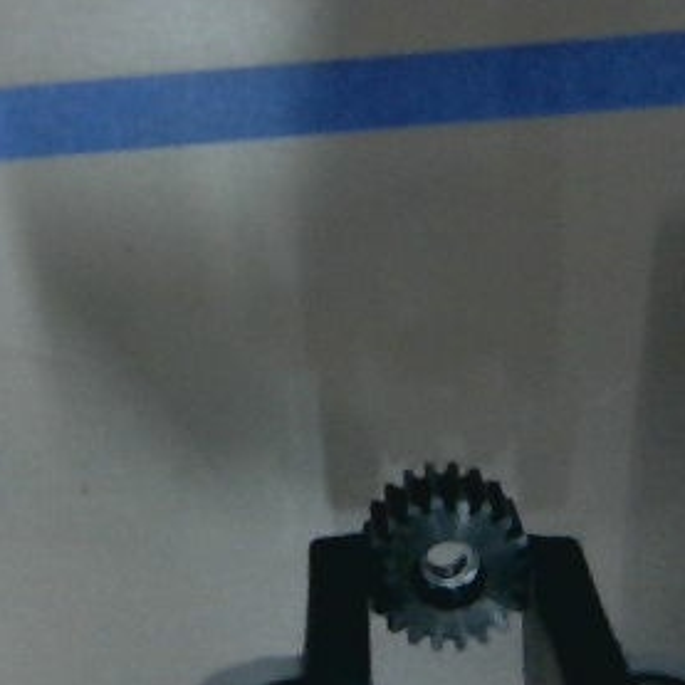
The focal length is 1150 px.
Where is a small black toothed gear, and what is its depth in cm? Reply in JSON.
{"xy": [451, 545], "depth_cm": 15.2}
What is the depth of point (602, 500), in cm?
17.0
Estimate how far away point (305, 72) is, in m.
0.152
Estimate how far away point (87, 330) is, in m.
0.163
